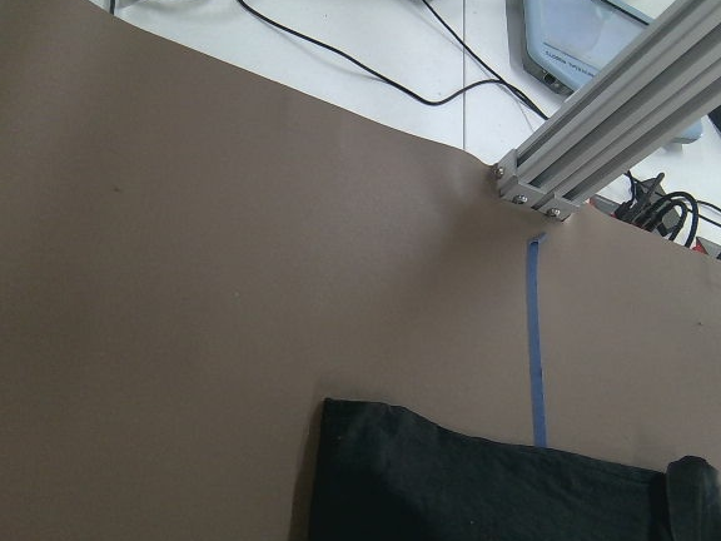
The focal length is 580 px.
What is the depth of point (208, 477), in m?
0.276
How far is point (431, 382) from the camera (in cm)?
35.5
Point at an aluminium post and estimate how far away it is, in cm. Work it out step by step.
Position in the image: (626, 123)
Endpoints: (622, 52), (681, 132)
Size in the image = √((681 − 622)² + (132 − 52)²) = 99 px
Physical size ≈ 6.5 cm
Distance = focal length × physical size ÷ size in the image = 580 × 6.5 ÷ 99 = 38.1 cm
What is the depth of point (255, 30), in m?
0.546
